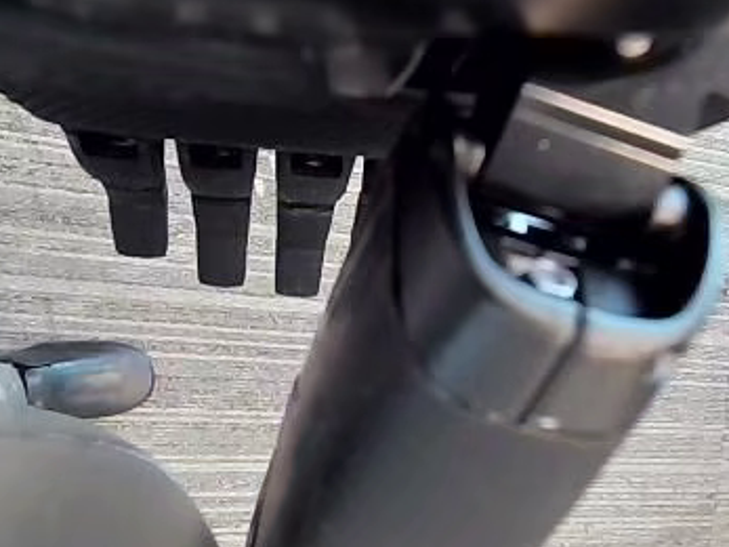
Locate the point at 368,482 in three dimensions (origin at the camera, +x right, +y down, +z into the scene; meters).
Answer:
(0.000, 0.024, 0.073)

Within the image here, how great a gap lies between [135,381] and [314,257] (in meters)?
0.49

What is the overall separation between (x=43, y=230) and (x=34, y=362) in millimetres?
129

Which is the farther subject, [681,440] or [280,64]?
[681,440]

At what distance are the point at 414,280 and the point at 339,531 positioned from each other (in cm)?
3.9

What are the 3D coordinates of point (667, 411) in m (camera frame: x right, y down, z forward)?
(0.385, 0.176, 0.829)

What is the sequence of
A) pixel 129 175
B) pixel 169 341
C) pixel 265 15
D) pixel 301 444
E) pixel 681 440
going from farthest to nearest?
pixel 681 440
pixel 169 341
pixel 129 175
pixel 301 444
pixel 265 15

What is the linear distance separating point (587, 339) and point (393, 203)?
0.02m

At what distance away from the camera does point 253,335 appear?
2.156ft

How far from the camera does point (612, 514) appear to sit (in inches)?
31.78

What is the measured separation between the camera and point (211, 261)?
16.3 centimetres

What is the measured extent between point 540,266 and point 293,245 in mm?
93

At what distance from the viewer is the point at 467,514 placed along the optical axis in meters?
0.07

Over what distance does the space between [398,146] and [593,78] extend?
0.02 meters

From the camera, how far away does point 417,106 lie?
0.07 metres

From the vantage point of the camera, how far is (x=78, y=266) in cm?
60.1

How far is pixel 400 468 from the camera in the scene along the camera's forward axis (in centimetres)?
7.0

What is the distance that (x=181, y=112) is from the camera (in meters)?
0.08

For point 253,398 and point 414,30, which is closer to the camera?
point 414,30

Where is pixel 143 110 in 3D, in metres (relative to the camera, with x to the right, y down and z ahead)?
(-0.027, -0.020, 0.076)

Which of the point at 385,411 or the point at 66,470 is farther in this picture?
the point at 66,470

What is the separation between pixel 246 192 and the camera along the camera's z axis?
139mm

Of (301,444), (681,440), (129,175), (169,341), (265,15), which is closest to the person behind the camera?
(265,15)
